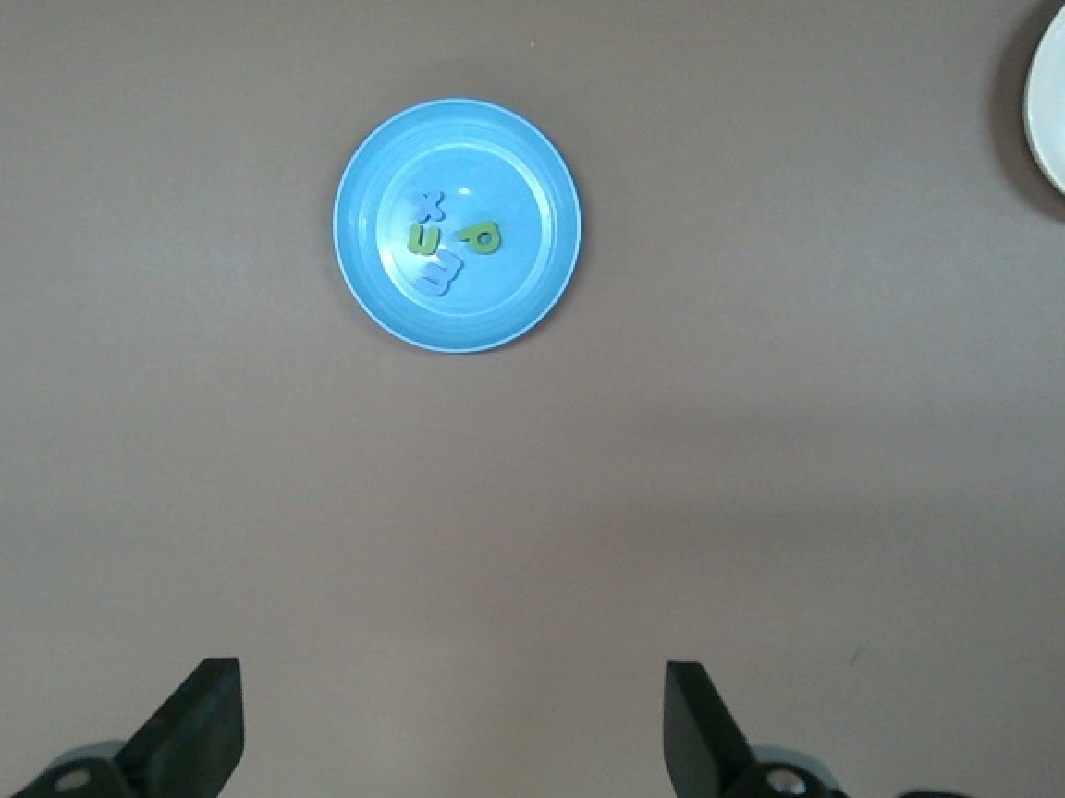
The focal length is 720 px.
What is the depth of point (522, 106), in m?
0.582
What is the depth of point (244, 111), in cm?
58.6
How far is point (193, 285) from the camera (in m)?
0.607
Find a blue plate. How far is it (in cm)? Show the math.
Position in the image: (457, 200)
Opposite edges: (457, 100), (457, 351)
Apparent size = 351 - 100 = 251 px
Real size ≈ 19.9 cm
Distance = focal length × real size / apparent size = 720 × 19.9 / 251 = 57.1 cm
